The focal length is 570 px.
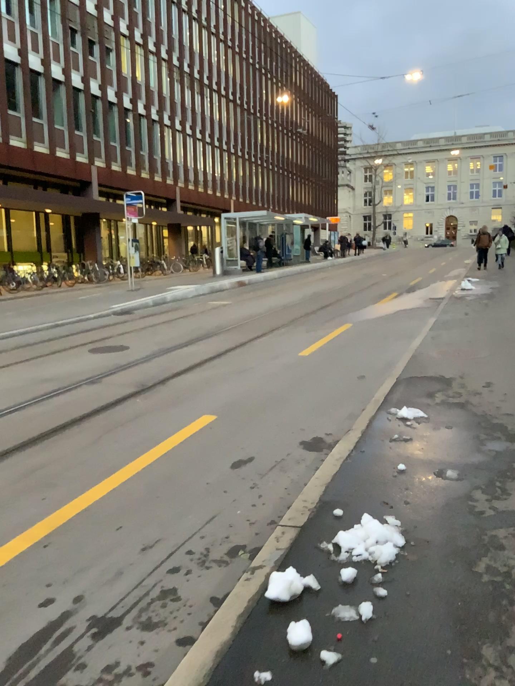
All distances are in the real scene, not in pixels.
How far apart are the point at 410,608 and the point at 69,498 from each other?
2.35 meters

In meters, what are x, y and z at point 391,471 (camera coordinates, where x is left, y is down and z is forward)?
(-0.88, 0.88, 3.71)

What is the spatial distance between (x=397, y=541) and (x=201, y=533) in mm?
1097

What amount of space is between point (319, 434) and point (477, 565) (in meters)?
2.25

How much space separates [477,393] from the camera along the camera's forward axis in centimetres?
497

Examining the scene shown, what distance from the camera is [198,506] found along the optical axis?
3.60 meters

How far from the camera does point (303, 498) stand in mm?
3502

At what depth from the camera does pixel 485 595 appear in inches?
94.1

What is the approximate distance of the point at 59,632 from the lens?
2.48 m

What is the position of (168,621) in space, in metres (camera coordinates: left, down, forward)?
(0.38, 1.26, 2.52)

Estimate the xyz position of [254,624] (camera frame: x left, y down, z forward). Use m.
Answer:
(0.01, 1.17, 2.32)

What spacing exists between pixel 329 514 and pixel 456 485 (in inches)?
32.5

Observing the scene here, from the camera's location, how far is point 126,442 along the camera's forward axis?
4.84 meters

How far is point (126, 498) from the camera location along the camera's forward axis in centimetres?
376

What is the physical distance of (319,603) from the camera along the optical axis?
240 cm

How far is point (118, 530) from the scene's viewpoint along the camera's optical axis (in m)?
3.32
